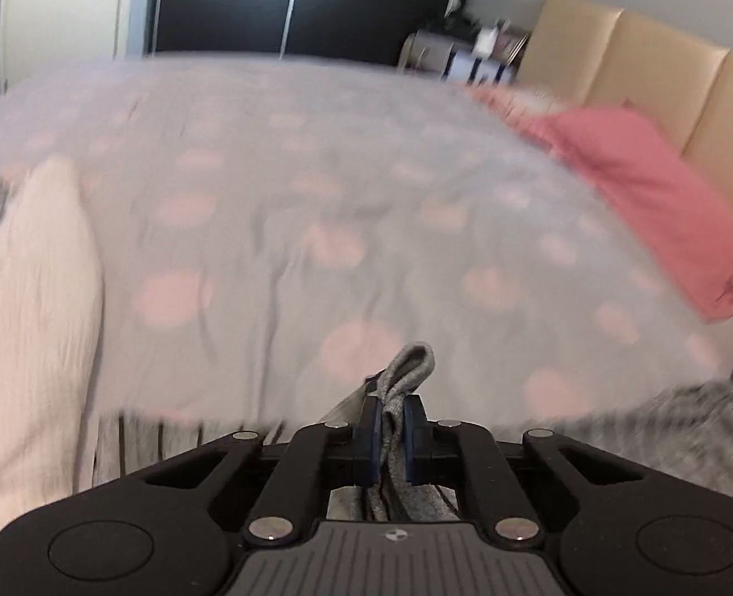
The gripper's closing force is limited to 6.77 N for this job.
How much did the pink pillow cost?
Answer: Can't tell from the photo.
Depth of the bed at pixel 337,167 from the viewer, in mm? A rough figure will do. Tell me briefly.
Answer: Approximately 605mm.
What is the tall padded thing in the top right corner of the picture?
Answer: It is a beige headboard.
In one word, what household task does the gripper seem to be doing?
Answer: Folding
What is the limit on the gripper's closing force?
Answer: 6.77 N
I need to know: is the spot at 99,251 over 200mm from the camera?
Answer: Yes
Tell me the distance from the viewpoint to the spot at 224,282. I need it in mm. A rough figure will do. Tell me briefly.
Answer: The spot at 224,282 sits about 365mm away.
